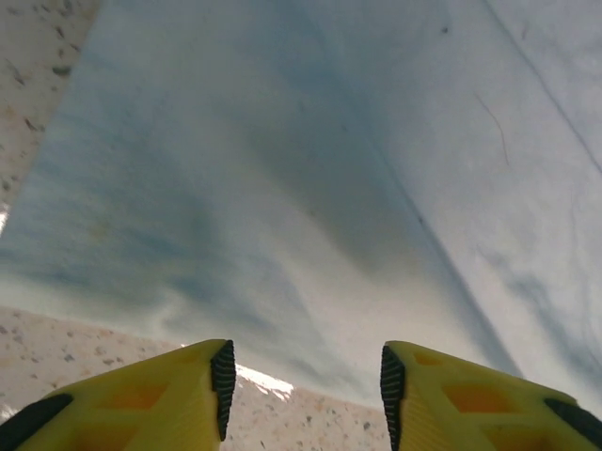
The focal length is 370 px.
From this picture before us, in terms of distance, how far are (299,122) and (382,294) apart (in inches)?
2.74

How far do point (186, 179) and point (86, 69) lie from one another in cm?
3.7

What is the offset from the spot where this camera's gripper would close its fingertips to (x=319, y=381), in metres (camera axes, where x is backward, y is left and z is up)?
(-0.049, -0.006, -0.027)

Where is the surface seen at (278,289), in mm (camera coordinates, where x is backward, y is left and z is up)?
(-125, 7, -22)

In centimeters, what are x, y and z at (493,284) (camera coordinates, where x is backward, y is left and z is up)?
(-14.8, -7.8, -2.4)

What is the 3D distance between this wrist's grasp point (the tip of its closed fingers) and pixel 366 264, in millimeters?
48

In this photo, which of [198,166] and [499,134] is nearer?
[198,166]

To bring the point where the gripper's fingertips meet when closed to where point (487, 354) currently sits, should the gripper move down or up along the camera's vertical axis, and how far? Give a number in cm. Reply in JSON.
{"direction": "down", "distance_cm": 2.3}

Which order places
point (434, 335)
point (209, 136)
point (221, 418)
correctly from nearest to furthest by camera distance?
point (221, 418)
point (209, 136)
point (434, 335)

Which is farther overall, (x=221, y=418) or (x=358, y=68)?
(x=358, y=68)

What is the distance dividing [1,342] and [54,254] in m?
0.033

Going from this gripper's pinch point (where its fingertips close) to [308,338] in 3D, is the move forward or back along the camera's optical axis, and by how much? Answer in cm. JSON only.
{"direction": "forward", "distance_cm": 4.1}

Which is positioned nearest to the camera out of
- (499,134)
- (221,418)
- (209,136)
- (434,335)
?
(221,418)

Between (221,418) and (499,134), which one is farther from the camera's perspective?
(499,134)

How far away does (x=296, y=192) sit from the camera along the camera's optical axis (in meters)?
0.115

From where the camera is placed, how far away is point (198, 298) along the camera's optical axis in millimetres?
119

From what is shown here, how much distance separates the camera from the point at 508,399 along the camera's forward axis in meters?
0.063

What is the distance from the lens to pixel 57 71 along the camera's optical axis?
0.090 meters

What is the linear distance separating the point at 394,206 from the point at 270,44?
0.211 ft

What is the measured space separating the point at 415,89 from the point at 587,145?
77 millimetres

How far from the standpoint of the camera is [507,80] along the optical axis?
0.120m

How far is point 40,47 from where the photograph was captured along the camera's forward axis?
0.088 m

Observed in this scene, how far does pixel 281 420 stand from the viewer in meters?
0.144

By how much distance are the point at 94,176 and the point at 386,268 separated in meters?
0.098

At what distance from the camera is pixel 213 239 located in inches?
4.47

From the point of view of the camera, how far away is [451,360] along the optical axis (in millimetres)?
77

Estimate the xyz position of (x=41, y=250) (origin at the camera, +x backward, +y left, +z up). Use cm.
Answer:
(-10.3, 7.3, -0.7)
